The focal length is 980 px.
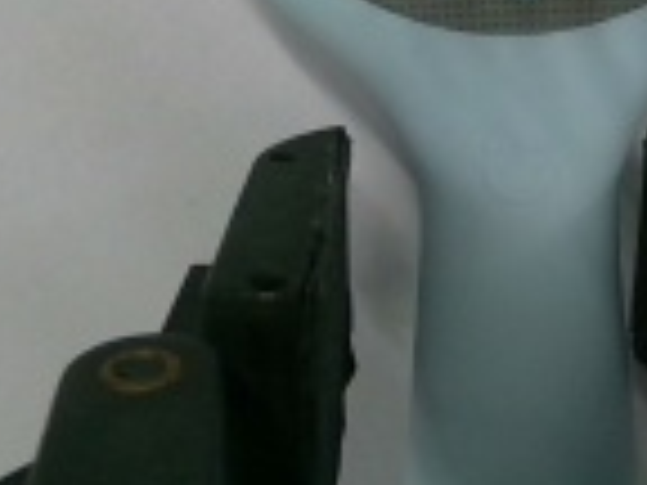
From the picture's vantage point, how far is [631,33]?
3.20 inches

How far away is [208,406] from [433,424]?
1.02 inches

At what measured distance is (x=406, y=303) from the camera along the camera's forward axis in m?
0.12

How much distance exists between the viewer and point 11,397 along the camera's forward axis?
0.12 m

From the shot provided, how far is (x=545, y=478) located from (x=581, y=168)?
0.085 ft

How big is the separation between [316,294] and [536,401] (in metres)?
0.02

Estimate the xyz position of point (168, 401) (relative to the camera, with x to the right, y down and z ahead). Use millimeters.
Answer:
(-10, 10, 66)

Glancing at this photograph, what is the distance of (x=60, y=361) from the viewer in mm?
123

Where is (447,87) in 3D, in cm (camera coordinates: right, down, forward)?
(1.1, -1.4, 8.5)

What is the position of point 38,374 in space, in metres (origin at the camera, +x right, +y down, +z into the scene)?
(-0.034, 0.016, 0.124)

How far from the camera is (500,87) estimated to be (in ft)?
0.27

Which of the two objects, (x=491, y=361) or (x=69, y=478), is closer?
(x=69, y=478)

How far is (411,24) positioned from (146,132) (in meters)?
0.05

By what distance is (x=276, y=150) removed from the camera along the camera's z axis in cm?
9.2

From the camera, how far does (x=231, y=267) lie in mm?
73

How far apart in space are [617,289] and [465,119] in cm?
2.0

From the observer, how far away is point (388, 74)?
3.37 inches

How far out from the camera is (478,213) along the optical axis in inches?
3.26

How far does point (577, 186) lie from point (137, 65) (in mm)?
63
